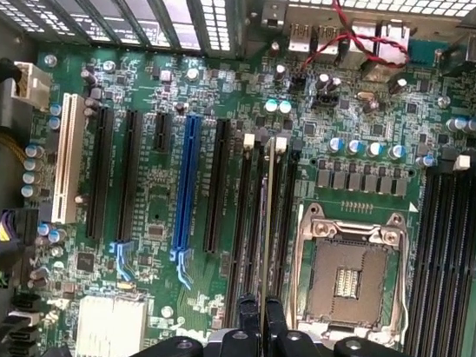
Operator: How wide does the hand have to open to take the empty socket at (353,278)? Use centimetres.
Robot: ~4.6 centimetres
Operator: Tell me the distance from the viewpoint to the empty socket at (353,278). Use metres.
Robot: ~0.232 metres
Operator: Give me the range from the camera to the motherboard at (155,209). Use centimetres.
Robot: ~23.7 centimetres
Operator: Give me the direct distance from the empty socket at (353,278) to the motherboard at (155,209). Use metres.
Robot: ~0.144 metres
